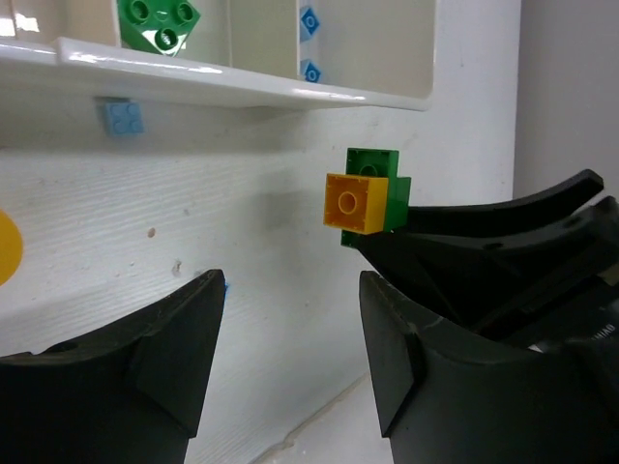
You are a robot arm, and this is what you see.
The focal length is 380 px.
A person stands opposite the camera, facing it. Is 'reach right from the green brick located at <156, 26>' the right advice for getting the yellow brick located at <355, 198>? -> no
If a lid made to fit the yellow brick located at <355, 198> were put over the blue brick located at <123, 116>, would it be too small? -> no
On the horizontal interval spanning the centers of the yellow brick located at <355, 198> and the green brick located at <156, 26>, which end, right or left, is the yellow brick located at <355, 198> at? -> right
With a close-up lens at one fixed working distance, which of the blue brick located at <123, 116> or the yellow brick located at <355, 198> would take less scanning to image completely? -> the blue brick
